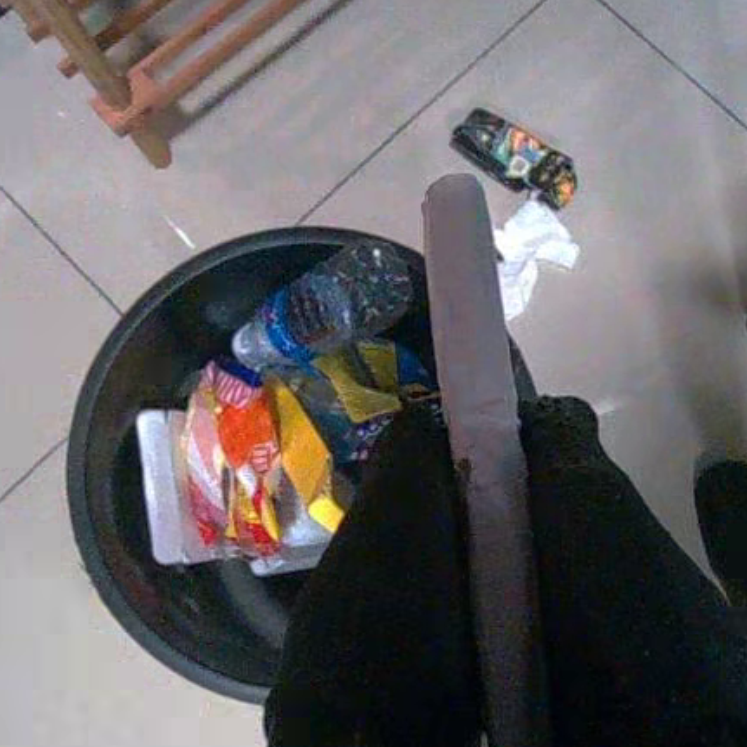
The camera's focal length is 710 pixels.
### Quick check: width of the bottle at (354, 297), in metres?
0.04

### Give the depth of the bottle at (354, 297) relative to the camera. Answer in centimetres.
39

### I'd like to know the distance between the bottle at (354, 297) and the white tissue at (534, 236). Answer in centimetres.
32

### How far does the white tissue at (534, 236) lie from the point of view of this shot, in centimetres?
66

